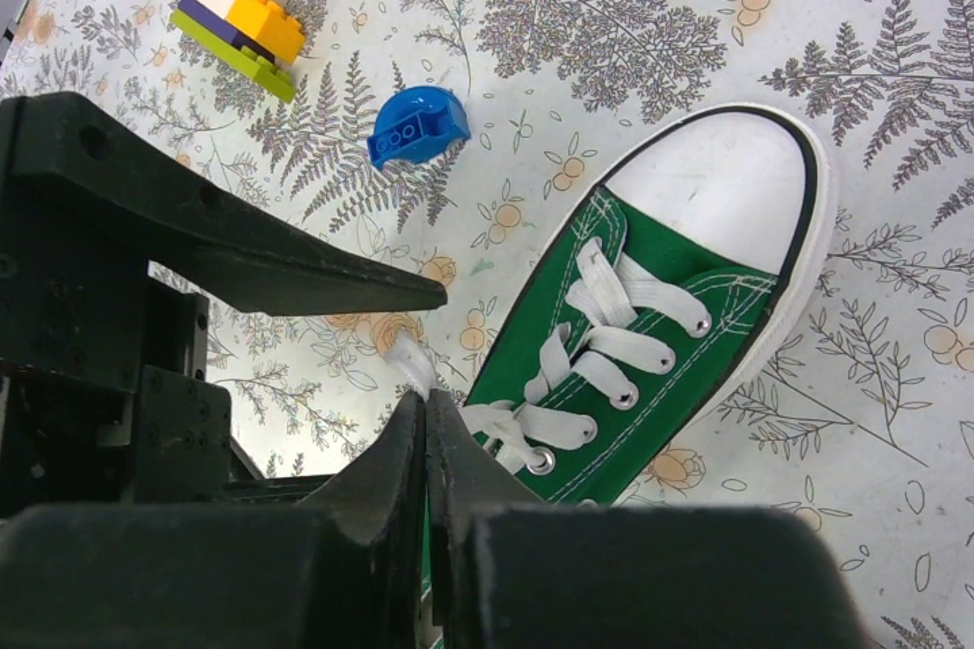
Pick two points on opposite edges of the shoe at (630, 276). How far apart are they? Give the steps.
Real size ~ 9.0 cm
Edge pixels: (565, 220), (749, 377)
Size in the image = sqrt((749 - 565)**2 + (377 - 220)**2) = 242 px
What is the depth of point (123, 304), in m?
0.15
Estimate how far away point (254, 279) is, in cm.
17.5
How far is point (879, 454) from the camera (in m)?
0.20
